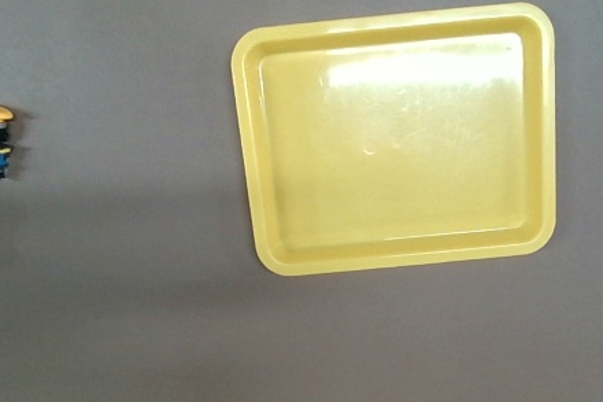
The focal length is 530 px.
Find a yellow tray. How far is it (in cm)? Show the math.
Pixel: (398, 133)
Opposite edges: (242, 154), (553, 125)
Span in the image = √((553 - 242)² + (154 - 125)²) = 312 px
True span ≈ 33.3 cm
Depth = focal length × true span / span in the image = 530 × 33.3 / 312 = 56.6 cm
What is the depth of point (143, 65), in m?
0.57
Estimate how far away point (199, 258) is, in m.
0.62
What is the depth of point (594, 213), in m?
0.60
